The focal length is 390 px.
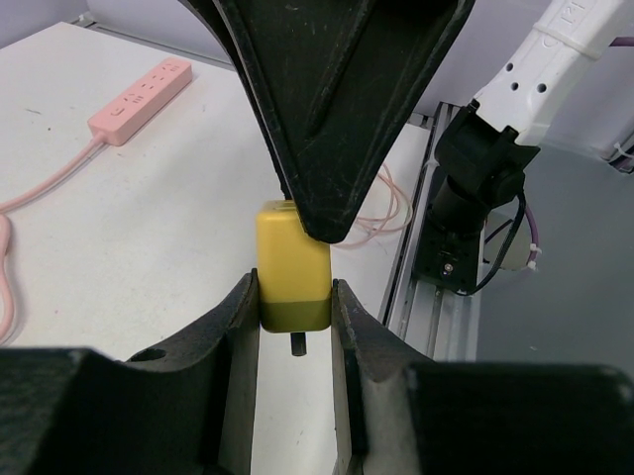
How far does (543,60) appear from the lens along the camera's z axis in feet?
1.030

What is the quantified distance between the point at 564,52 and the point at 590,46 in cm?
1.8

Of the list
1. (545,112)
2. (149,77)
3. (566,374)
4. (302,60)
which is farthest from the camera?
(149,77)

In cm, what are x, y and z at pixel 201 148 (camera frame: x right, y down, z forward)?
(-15.5, -12.4, 52.7)

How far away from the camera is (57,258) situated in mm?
391

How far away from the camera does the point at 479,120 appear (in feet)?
1.180

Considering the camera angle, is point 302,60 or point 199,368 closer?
point 199,368

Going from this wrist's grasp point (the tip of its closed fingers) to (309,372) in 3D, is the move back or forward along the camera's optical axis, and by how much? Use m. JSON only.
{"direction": "forward", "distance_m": 0.201}

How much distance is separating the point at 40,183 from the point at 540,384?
21.60 inches

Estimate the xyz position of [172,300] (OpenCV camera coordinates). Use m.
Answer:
(-0.140, 0.059, 0.379)

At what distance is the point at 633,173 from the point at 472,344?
1.527 feet

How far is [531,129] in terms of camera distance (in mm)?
334

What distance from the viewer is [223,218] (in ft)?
1.489

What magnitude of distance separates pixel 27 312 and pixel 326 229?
1.180 feet

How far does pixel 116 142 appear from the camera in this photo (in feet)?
1.643

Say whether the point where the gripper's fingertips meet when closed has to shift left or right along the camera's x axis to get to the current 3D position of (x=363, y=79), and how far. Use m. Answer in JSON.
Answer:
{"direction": "right", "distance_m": 0.019}

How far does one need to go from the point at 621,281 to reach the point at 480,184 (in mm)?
255

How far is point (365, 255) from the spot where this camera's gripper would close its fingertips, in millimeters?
301

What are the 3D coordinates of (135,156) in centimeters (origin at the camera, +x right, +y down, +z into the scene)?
(-23.4, -10.8, 50.0)

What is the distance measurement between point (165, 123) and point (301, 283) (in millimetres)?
501

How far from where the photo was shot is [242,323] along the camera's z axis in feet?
0.323

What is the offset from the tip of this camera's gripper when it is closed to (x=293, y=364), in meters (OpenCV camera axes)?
(-0.014, 0.096, 0.203)

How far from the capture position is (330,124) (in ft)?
0.367

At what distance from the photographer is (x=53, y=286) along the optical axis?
0.372m

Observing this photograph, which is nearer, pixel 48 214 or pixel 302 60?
pixel 302 60

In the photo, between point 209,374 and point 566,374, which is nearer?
point 566,374

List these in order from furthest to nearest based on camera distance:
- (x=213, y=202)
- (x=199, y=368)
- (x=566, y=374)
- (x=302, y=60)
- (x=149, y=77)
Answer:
(x=149, y=77), (x=213, y=202), (x=302, y=60), (x=199, y=368), (x=566, y=374)
